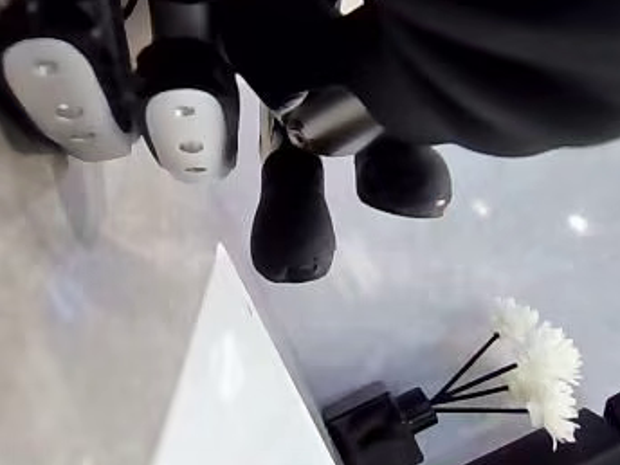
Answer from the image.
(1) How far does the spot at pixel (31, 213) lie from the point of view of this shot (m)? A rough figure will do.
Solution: 0.09 m.
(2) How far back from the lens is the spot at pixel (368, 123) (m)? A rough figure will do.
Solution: 0.08 m.
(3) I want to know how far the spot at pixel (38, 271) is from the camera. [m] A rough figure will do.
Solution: 0.09 m.
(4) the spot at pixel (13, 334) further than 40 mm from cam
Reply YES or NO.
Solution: YES.
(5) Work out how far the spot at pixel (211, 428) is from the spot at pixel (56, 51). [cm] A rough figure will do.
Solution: 14 cm.
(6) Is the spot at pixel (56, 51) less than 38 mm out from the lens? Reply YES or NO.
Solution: NO.
